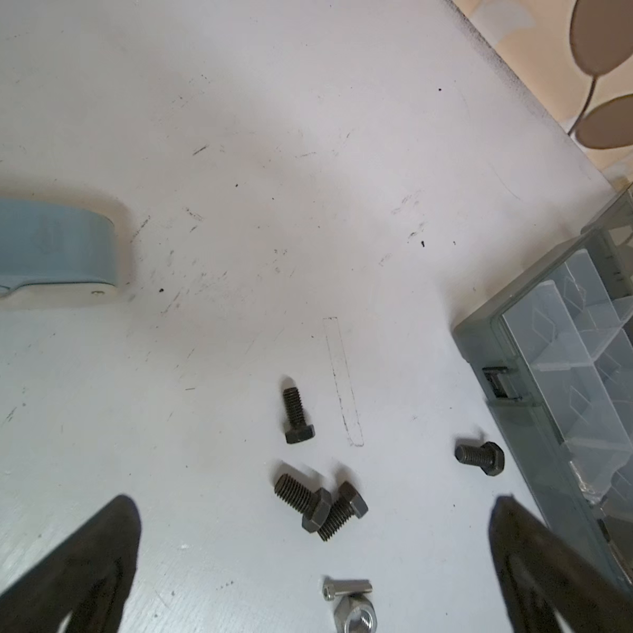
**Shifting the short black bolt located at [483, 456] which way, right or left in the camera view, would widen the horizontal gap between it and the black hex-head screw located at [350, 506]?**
Right

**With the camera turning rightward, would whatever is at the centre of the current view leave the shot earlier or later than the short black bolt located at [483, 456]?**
Earlier

